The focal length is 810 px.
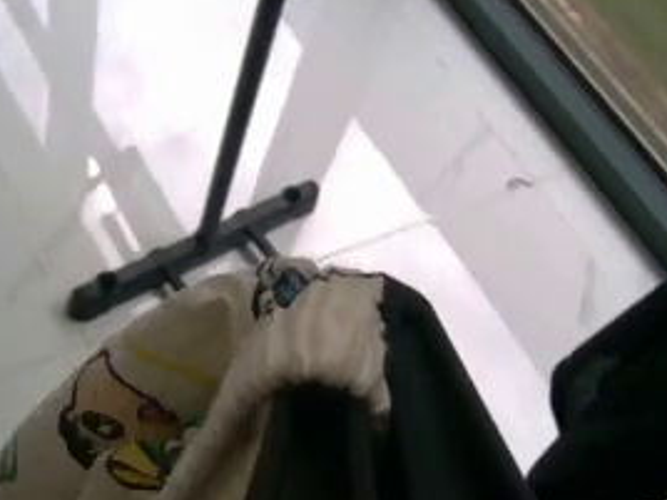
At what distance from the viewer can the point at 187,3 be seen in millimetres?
1370

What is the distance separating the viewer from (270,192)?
3.984 feet

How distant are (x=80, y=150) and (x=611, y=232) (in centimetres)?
86.3

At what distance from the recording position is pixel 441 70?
1.478 m

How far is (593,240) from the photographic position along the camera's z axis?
1360mm

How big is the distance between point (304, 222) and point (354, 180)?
0.125 metres

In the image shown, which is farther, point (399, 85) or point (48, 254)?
point (399, 85)

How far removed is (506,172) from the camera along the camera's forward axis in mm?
1385

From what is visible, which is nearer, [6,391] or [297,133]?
[6,391]

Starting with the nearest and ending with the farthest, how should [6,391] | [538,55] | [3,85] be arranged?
1. [6,391]
2. [3,85]
3. [538,55]

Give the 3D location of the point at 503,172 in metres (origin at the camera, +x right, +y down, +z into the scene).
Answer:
(0.284, -0.127, 1.383)

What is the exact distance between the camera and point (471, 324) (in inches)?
46.89

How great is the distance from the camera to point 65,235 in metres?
1.063

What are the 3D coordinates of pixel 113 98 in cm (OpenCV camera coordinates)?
(-33.0, -22.6, 121.2)

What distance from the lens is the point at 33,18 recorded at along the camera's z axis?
1.245 metres

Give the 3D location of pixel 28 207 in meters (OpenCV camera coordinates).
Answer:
(-0.408, -0.056, 1.068)

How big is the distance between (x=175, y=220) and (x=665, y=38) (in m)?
0.830

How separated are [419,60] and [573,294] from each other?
500 mm

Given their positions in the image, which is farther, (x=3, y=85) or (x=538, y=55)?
(x=538, y=55)

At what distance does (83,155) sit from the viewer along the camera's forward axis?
1.142 m

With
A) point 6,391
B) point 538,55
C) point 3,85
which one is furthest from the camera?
point 538,55

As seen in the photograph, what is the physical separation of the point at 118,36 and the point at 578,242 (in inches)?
31.86
